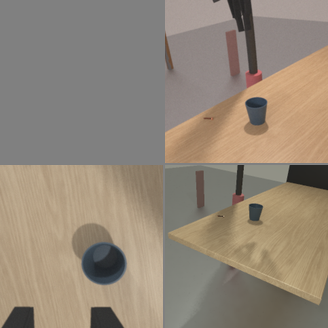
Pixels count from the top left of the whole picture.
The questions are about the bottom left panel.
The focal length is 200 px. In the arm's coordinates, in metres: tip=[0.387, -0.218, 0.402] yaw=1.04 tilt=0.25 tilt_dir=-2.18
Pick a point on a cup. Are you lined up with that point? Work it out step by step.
Cup: at (104, 263)
Going straight down, the gripper lands at: (99, 245)
Offset right in the image: about 0.011 m
Offset up in the image: about -0.045 m
Image right, in the arm's axes = (cos(yaw), sin(yaw)) = (cos(1.04), sin(1.04)) = (0.506, 0.862)
Image up, in the arm's axes = (-sin(yaw), cos(yaw)) = (-0.862, 0.506)
Move = offset right * image right + offset up * image up = 0.011 * (0.506, 0.862) + (-0.045) * (-0.862, 0.506) = (0.044, -0.013) m
Target = tip + move = (0.387, -0.218) + (0.044, -0.013) = (0.431, -0.231) m
Length of the move = sqrt(0.044^2 + (-0.013)^2) = 0.046 m
Lined up (within 0.02 m)? 0.046 >= 0.02, so no
